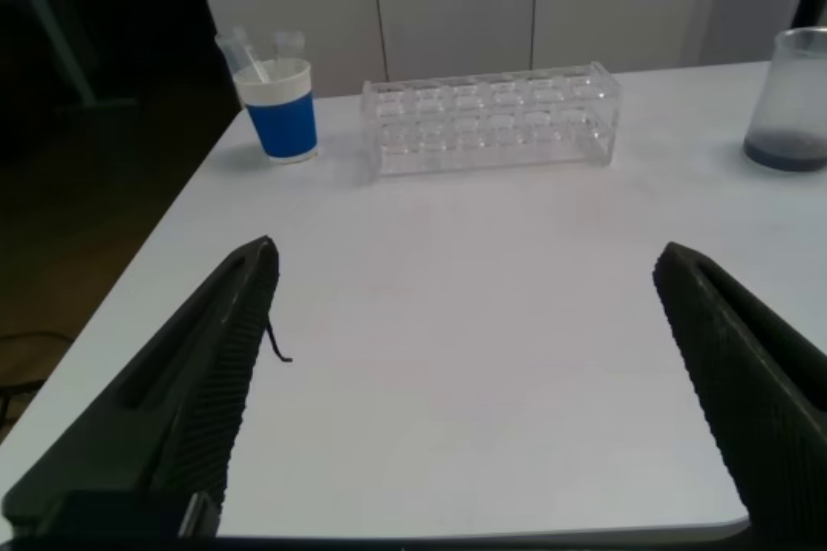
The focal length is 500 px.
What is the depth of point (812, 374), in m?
0.078
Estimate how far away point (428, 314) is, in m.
0.348
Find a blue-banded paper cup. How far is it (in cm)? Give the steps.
Pixel: (277, 100)
Opposite edges: (271, 59), (281, 163)
Size in pixels = sqrt((281 - 271)^2 + (163 - 59)^2) = 104 px
Real size ≈ 11.1 cm
Distance = focal length * real size / size in pixels = 500 * 11.1 / 104 = 53.4 cm
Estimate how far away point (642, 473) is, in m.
0.250
